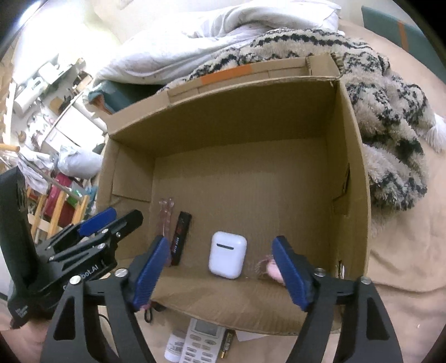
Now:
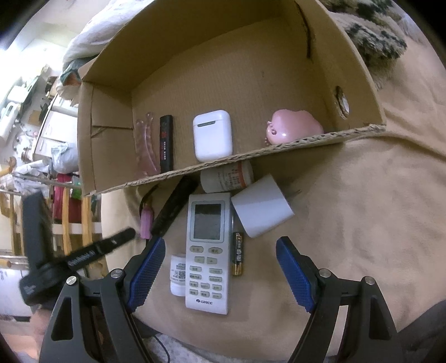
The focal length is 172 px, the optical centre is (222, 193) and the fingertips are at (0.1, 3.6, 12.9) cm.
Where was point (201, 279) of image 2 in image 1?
[194, 357]
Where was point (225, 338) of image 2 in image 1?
out of view
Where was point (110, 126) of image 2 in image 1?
[129, 197]
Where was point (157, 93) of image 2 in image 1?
[182, 178]
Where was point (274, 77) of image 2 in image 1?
[295, 214]
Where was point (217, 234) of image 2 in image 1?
[214, 332]
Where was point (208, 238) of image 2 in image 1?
[206, 333]
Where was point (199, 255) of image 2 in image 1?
[197, 342]
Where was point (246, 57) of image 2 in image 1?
[276, 182]
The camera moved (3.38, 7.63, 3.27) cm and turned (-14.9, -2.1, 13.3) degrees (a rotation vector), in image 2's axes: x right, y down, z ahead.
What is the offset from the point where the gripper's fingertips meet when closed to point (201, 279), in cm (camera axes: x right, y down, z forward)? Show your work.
Match in image 1: (194, 357)
Lens distortion: too large to triangulate
Depth by eye ~ 14.8 cm
Right of the camera ~ -1.9 cm
Down from the camera ~ 8.1 cm
From the fingertips = (right, down, depth) - fingertips = (-1.9, 8.1, 14.8) - (0.1, 3.6, 12.9) = (-2.0, 4.5, 1.9) cm
Between the fingers? no
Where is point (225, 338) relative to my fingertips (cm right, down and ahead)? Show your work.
Match in image 1: out of view, so can't triangulate
Depth by eye ~ 14.7 cm
Right of the camera ~ 0.4 cm
Down from the camera ~ 16.7 cm
From the fingertips = (right, down, depth) - fingertips = (0.4, 16.7, 14.7) - (0.1, 3.6, 12.9) = (0.3, 13.1, 1.8) cm
Between the fingers? no
